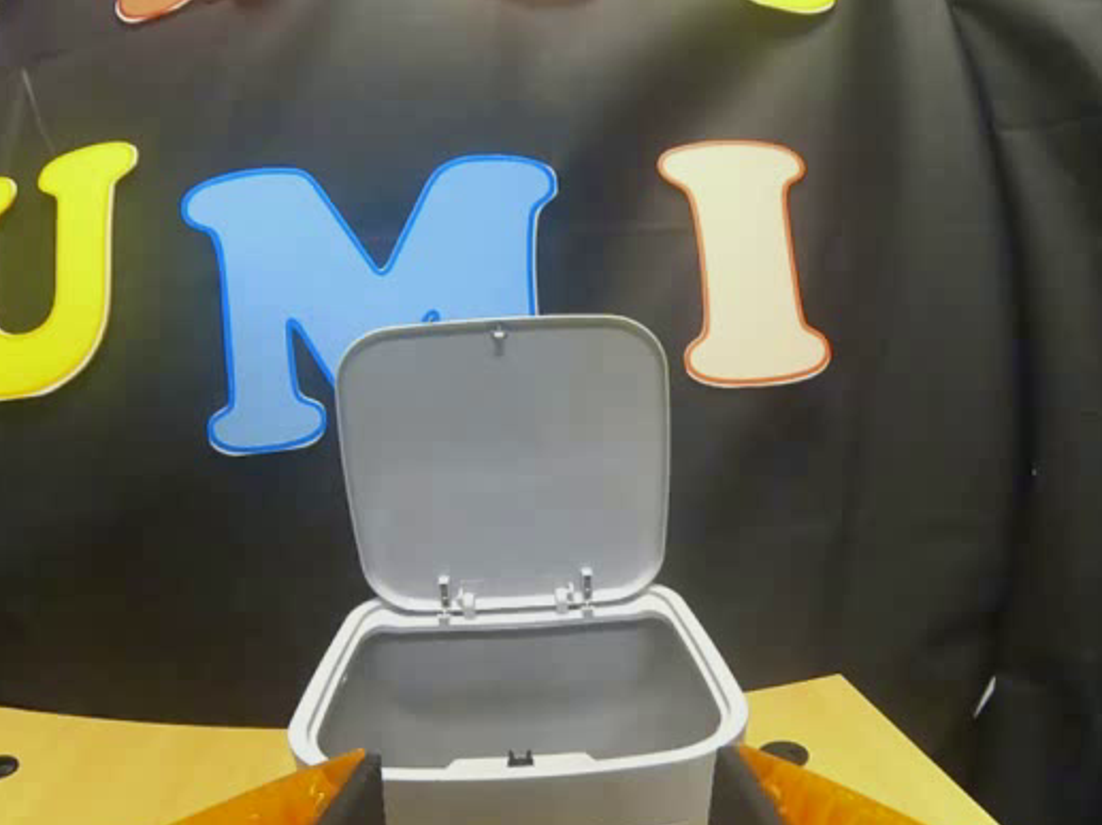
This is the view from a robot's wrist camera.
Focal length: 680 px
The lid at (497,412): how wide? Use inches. 7.6
